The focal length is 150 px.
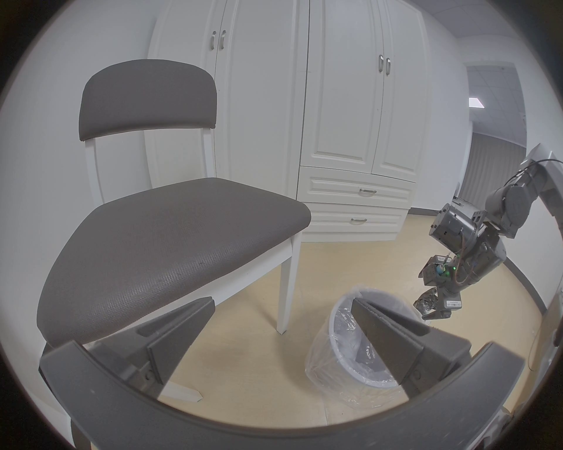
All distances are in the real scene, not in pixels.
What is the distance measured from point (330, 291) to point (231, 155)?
750 mm

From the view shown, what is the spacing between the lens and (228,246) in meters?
0.14

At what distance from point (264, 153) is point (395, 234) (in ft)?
3.37

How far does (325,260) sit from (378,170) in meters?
0.58

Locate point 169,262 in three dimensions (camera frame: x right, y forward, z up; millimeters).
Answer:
(-94, 110, -31)

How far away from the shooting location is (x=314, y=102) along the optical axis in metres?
0.55

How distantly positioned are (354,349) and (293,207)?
1.318 feet

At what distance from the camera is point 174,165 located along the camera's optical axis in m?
0.63

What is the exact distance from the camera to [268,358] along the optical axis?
1.194 ft

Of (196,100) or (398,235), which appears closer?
(196,100)

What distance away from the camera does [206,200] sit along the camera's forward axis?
24.1 centimetres

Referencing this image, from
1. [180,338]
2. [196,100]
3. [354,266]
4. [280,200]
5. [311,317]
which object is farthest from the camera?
[354,266]

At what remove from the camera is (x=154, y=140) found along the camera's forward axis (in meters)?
0.55

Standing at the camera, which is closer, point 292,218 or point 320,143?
point 292,218

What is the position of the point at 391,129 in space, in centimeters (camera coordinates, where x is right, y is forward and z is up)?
(58.2, 60.3, 50.7)

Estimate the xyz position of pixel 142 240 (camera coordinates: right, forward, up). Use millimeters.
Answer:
(-151, 131, -15)

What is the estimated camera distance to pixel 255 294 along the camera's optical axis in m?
0.58

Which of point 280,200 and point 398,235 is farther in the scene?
point 398,235

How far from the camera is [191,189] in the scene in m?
0.30

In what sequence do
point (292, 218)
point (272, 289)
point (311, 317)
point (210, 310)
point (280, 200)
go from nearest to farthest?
1. point (210, 310)
2. point (292, 218)
3. point (280, 200)
4. point (311, 317)
5. point (272, 289)

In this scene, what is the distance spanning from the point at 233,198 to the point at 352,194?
70.5cm

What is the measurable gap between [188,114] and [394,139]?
36.61 inches

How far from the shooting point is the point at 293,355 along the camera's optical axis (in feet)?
1.23
